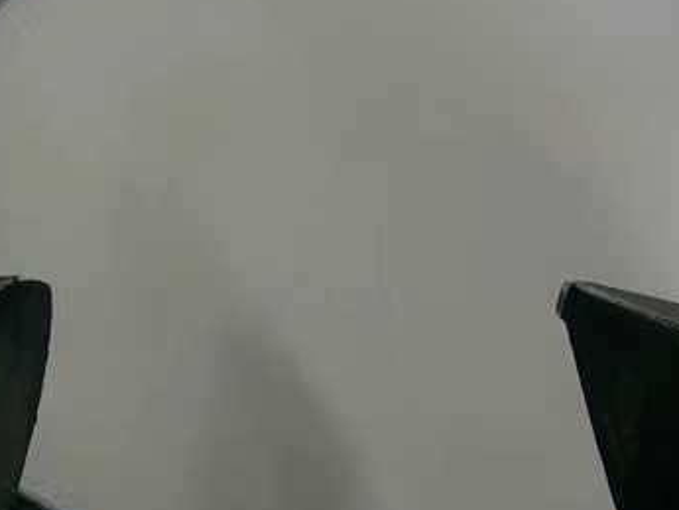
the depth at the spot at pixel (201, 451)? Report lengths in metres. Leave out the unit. 0.14
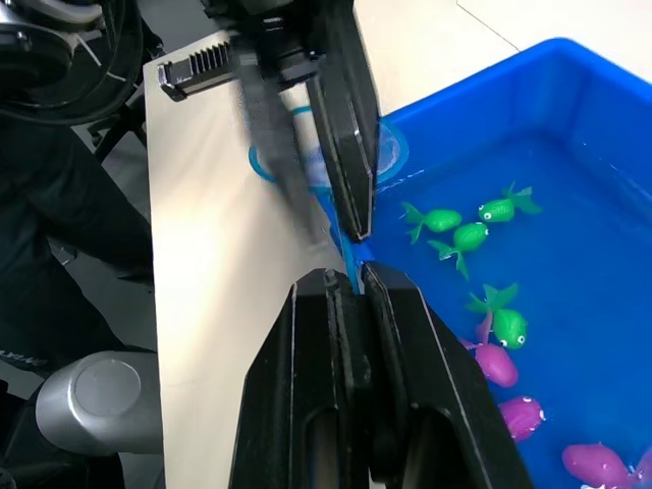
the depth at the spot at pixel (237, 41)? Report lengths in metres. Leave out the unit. 0.13
